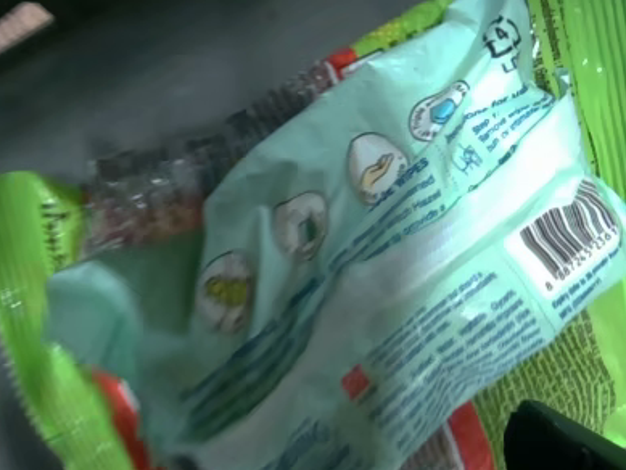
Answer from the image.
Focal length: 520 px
Give the depth of the spot at <269, 329> relative to the camera. Measure in cm. Answer in JSON. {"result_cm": 10.3}
is the spot at <541, 399> behind the spot at <457, 226> depth-wise
Answer in JSON. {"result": true}
What depth does the camera see the spot at <108, 0> at (cm)? Answer in JSON. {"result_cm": 12.1}
is the spot at <256, 316> nearer to camera compared to the spot at <179, 45>
Answer in JSON. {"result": true}
Determine whether the spot at <353, 36> is positioned at a distance of less than 20 cm from the camera. Answer in JSON. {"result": true}
How long would a straight line from the spot at <269, 329> to the spot at <353, 36> be (cm)? Answer in JSON. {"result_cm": 7.8}
